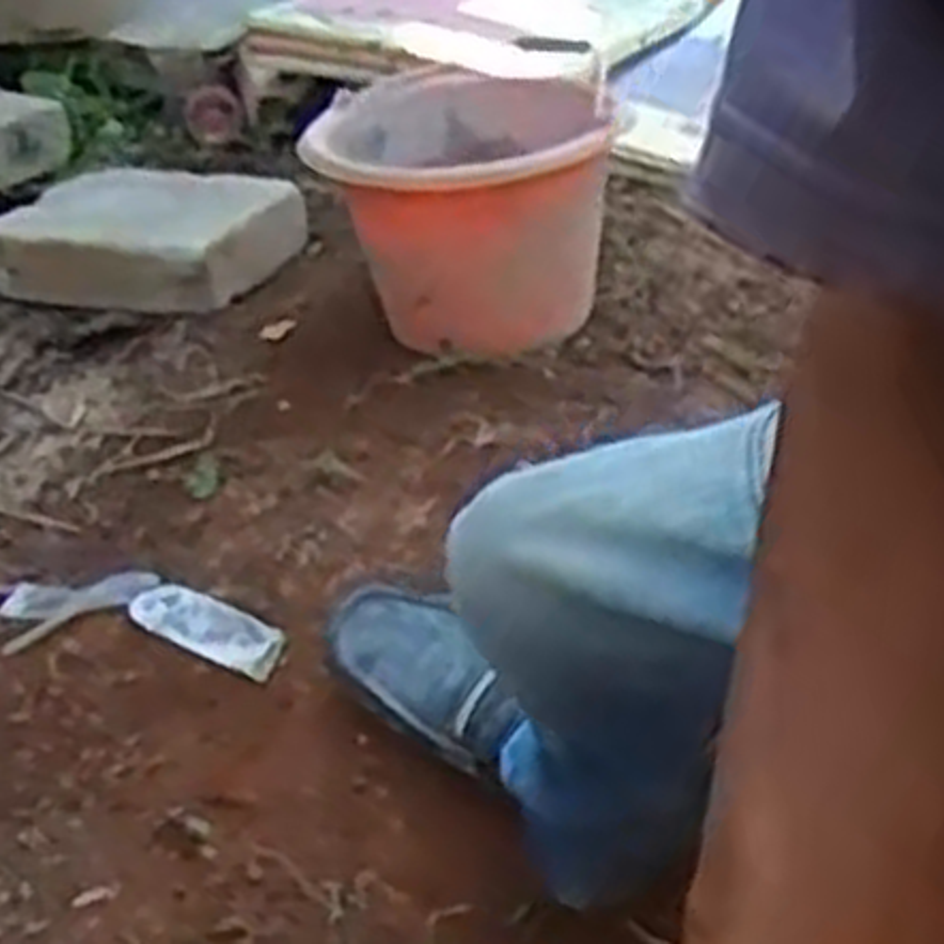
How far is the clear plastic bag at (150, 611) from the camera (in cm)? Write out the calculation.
Edges: (0, 606), (286, 640)
Actual size ≈ 19.4 cm
Size in the image = √((286 - 0)² + (640 - 606)²) = 288 px
Focal length ≈ 1660 px
Distance from the camera = focal length × actual size / size in the image = 1660 × 19.4 / 288 = 111.8 cm
